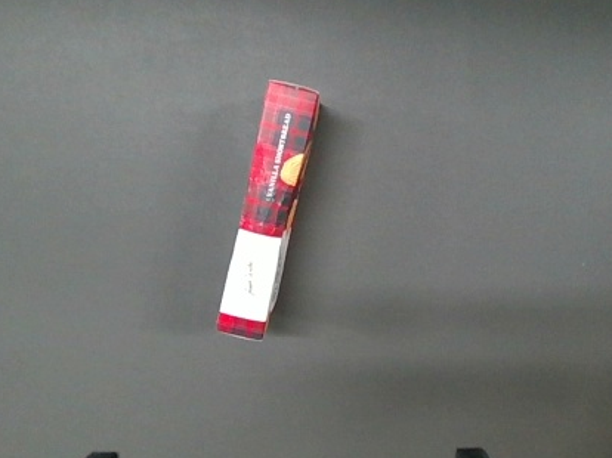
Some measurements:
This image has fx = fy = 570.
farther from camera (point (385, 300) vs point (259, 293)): point (385, 300)
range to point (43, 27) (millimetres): 529
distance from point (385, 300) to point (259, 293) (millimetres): 142
